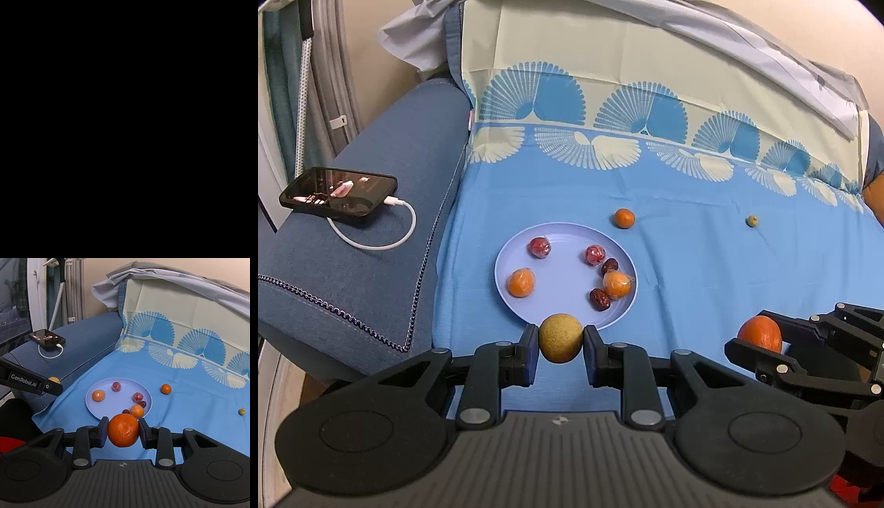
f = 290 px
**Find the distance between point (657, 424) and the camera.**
Approx. 0.06 m.

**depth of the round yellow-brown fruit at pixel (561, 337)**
Approx. 0.13 m.

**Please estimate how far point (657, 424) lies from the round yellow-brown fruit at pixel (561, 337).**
Approx. 0.08 m.

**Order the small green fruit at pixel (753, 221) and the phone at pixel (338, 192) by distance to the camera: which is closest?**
The phone.

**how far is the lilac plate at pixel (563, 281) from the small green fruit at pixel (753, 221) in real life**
Approx. 0.48 m.

